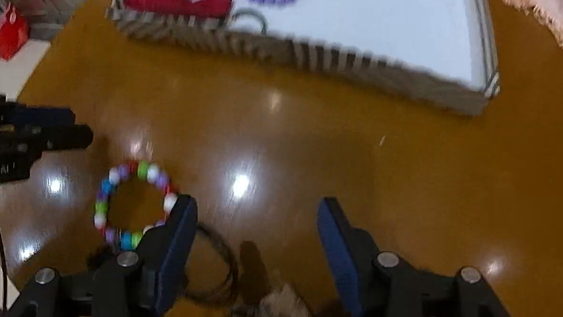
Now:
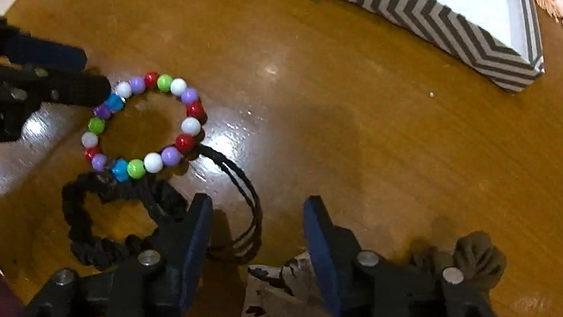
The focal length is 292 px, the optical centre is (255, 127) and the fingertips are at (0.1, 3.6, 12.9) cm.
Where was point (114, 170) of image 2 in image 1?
[122, 241]
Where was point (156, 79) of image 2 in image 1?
[136, 166]
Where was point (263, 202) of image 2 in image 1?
[239, 257]
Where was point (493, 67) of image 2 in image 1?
[443, 99]
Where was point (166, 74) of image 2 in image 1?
[144, 162]
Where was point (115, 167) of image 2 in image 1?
[122, 239]
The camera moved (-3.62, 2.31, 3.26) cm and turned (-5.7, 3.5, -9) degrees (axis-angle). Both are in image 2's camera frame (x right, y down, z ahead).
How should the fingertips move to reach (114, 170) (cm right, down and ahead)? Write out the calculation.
Same point in image 1: (122, 241)
Lens distortion: too large to triangulate
Depth by eye ≈ 13.2 cm
Right of the camera ≈ -7.0 cm
Down from the camera ≈ 2.2 cm
From the fingertips = (right, down, depth) - fingertips = (-7.0, 2.2, 13.2) - (0.1, 3.6, 12.9) = (-7.1, -1.4, 0.3) cm
If I closed now, would that point be between the fingertips? no
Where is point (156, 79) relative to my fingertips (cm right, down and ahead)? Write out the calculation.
Same point in image 1: (136, 166)
Lens distortion: too large to triangulate
Depth by eye ≈ 15.8 cm
Right of the camera ≈ -5.6 cm
Down from the camera ≈ -2.7 cm
From the fingertips = (right, down, depth) - fingertips = (-5.6, -2.7, 15.8) - (0.1, 3.6, 12.9) = (-5.7, -6.3, 2.9) cm
If I closed now, would that point be between the fingertips? no
